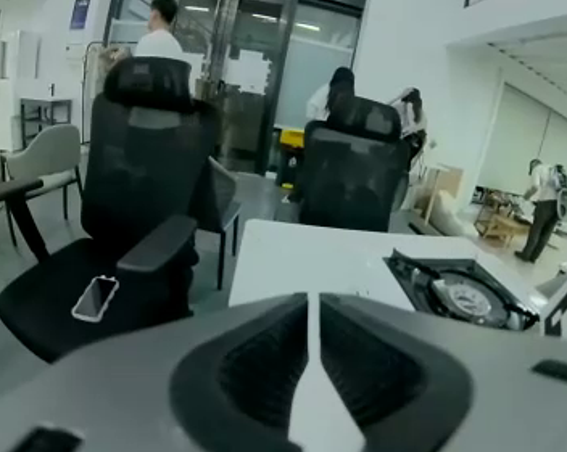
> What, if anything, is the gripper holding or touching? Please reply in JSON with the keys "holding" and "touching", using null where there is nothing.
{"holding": null, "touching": null}
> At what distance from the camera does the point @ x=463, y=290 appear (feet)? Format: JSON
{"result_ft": 1}
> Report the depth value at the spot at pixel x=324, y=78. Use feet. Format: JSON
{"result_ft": 9}
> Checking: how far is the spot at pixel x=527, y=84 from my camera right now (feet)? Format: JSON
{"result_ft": 8}
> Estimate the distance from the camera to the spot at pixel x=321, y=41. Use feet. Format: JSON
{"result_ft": 8}
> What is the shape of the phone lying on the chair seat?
The phone is rectangular with rounded corners.
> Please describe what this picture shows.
The picture shows an indoor workspace seen from a gripper-mounted camera, with black mesh office chairs beside a white table and several people in the background.
